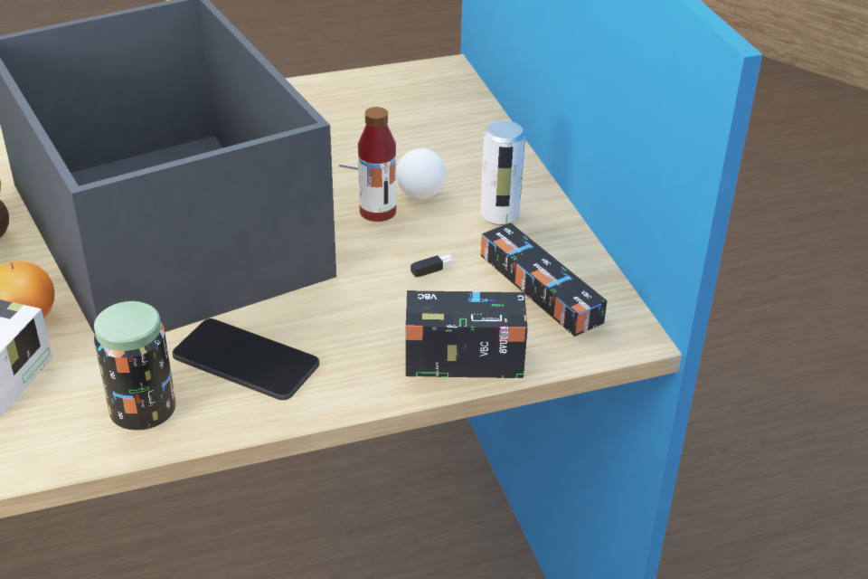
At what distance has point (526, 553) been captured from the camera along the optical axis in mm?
2119

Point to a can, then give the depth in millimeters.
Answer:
[502,172], 1556 millimeters

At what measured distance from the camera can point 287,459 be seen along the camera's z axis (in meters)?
2.288

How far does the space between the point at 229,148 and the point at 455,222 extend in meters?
0.385

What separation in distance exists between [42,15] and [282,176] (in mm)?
2698

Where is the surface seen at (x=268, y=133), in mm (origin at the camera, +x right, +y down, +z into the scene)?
(-214, -201, 1553)

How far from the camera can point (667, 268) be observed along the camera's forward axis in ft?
4.614

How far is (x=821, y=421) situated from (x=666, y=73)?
128.9 centimetres

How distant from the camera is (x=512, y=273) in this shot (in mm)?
1504

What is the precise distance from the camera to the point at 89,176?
66.26 inches

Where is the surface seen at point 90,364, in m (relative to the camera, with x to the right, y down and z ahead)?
(-0.393, 0.086, 1.381)

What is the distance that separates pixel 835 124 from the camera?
3315 mm

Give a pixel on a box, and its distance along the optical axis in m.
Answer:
(543, 279), 1.460 m

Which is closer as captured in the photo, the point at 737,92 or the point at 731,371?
the point at 737,92

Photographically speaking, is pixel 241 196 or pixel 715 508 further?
pixel 715 508

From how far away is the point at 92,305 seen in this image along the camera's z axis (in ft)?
4.478

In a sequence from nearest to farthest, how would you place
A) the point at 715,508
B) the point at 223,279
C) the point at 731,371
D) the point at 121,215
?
the point at 121,215 < the point at 223,279 < the point at 715,508 < the point at 731,371

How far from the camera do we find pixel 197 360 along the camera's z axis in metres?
1.376

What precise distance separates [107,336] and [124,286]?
0.150 metres
